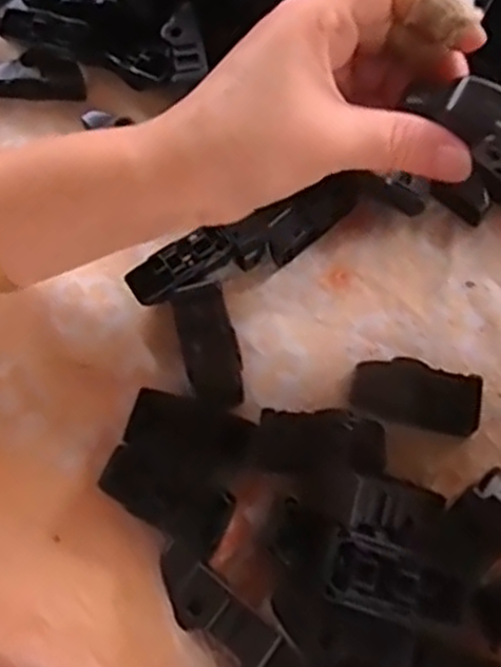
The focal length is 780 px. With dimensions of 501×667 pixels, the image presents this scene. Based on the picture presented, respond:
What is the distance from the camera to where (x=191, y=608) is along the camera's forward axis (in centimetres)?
28.7

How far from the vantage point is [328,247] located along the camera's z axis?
0.351m

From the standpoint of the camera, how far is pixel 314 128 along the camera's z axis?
250mm

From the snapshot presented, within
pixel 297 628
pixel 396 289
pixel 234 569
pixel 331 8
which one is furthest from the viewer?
pixel 396 289

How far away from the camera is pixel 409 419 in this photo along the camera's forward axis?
1.068 feet

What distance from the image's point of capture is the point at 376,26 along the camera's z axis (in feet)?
0.869

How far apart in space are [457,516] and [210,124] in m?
0.169

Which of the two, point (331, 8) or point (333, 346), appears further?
point (333, 346)

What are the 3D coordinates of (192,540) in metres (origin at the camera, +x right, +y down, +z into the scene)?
(-0.021, 0.071, 0.296)

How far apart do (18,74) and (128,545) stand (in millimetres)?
222

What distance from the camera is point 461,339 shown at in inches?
13.27

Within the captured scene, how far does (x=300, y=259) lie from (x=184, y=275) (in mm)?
55

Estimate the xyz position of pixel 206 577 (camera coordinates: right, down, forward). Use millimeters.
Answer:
(-15, 81, 290)

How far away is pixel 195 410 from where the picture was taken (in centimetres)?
31.4

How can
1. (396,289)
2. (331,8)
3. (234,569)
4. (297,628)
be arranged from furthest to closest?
(396,289) → (234,569) → (297,628) → (331,8)

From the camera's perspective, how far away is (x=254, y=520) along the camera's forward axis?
31.5 cm

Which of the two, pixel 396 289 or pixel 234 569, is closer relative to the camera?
pixel 234 569

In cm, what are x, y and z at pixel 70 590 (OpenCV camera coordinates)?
(-6.7, 9.2, 31.1)

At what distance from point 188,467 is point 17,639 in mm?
85

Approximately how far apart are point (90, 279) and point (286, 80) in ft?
0.461

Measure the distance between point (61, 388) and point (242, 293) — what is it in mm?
85

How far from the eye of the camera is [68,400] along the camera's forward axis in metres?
0.330
